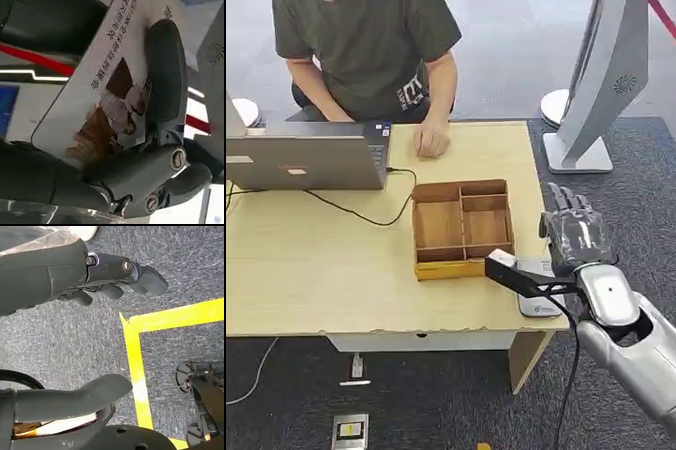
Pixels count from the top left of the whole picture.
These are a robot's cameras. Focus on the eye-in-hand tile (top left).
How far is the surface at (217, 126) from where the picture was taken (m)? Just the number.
1.182
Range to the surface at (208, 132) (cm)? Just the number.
120.9
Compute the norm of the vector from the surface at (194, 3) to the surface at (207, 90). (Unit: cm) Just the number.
90.5
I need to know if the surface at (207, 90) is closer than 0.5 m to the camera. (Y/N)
N
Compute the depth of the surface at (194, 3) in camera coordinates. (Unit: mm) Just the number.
1903
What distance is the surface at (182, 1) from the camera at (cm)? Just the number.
193.2
